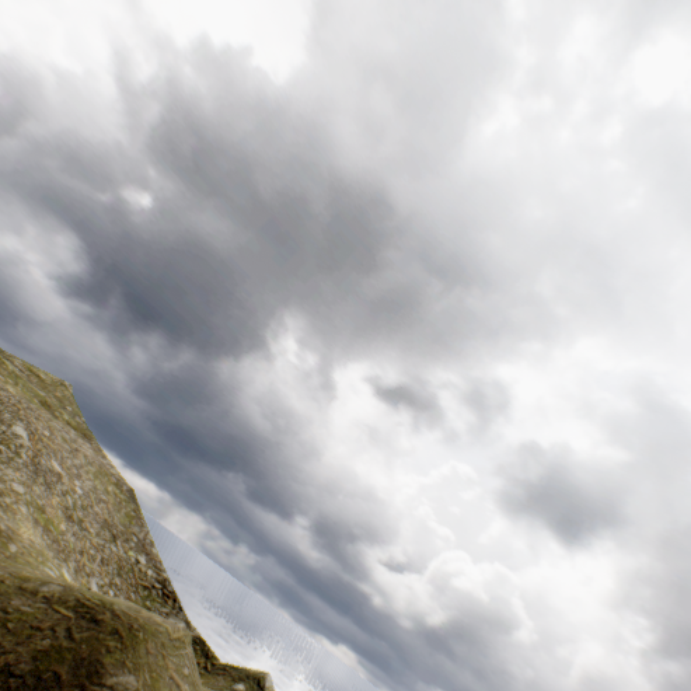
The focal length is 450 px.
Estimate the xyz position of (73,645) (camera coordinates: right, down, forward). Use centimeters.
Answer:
(-1076, 1197, 1717)

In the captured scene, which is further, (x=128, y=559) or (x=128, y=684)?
(x=128, y=559)

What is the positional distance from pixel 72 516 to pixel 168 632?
25.3 meters

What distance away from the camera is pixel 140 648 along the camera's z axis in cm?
1885

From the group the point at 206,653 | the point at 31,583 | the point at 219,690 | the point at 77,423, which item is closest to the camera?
the point at 31,583

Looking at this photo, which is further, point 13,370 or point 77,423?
point 77,423

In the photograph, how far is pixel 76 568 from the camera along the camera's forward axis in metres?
36.2

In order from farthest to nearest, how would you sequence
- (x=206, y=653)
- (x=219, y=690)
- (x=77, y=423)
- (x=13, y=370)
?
(x=77, y=423)
(x=13, y=370)
(x=206, y=653)
(x=219, y=690)

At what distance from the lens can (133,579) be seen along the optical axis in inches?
1694

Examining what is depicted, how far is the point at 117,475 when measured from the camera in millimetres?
57433

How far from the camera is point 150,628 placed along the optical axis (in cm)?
2024

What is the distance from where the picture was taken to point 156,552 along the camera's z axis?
161ft

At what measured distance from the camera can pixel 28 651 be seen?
16286 millimetres

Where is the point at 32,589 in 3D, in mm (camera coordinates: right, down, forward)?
(-14251, 11249, 20051)

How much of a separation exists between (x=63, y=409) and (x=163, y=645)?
56.5 m

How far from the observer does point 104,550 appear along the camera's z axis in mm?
41821

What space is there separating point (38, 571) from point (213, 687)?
1977 centimetres

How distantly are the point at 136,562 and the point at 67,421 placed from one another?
27.0 m

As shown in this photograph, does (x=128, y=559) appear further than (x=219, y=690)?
Yes

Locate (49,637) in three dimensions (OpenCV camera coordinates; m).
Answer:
(-11.68, 11.62, 17.20)

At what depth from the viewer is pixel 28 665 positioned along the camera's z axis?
15.7 meters

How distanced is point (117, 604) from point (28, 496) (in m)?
18.8

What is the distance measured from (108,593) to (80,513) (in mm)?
8187
